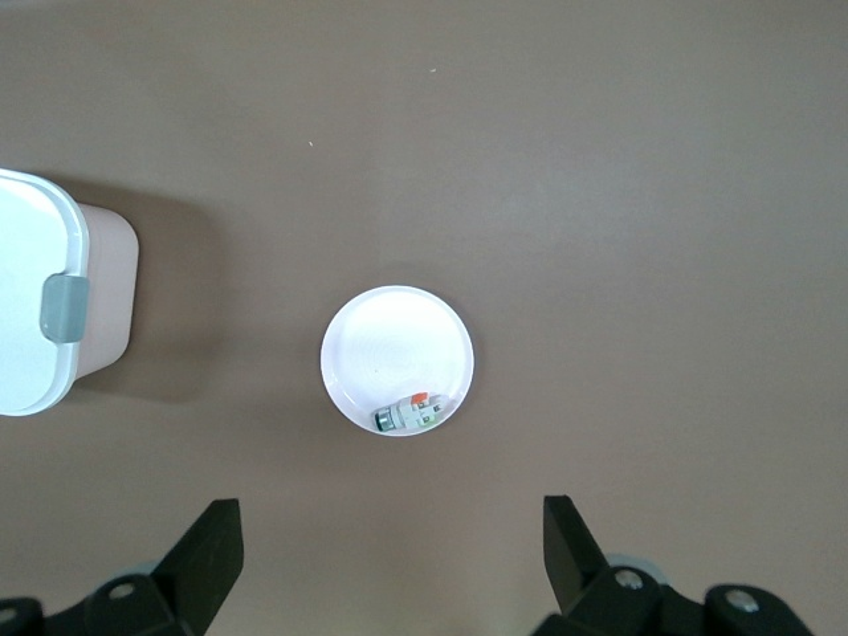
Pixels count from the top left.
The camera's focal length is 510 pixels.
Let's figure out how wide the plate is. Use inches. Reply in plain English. The breadth of the plate is about 7.3 inches.
